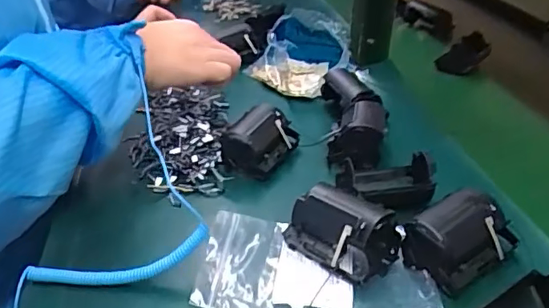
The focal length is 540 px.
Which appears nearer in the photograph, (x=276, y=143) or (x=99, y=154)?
(x=99, y=154)

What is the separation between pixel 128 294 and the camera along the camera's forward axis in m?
0.359

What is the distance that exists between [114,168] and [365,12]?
14.07 inches

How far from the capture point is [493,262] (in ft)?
1.211

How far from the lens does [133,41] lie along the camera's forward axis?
0.453 m

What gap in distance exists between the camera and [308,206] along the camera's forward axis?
38.1 centimetres

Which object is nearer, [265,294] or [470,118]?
[265,294]

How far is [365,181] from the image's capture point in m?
0.458

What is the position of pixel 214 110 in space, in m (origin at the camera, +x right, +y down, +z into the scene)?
(-0.064, -0.046, 0.577)

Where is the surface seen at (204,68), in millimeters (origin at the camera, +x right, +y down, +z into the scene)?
(-65, -80, 501)

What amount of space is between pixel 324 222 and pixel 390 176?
112 millimetres

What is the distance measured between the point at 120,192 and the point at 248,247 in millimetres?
132

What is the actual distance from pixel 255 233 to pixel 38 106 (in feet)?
0.595

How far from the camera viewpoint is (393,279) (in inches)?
14.50

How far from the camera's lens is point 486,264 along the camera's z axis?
0.365 m

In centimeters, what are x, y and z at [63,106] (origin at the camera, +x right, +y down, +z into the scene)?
(-15.7, -3.5, 39.8)

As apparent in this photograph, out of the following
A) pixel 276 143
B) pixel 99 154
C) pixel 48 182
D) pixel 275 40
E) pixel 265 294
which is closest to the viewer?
pixel 265 294

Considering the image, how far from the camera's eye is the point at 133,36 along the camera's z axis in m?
0.455

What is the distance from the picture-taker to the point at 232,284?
35.4 centimetres

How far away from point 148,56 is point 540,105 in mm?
684

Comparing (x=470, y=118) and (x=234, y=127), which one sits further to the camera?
(x=470, y=118)

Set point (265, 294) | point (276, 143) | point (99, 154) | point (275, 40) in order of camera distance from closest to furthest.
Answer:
1. point (265, 294)
2. point (99, 154)
3. point (276, 143)
4. point (275, 40)

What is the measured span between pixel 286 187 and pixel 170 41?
0.565 feet
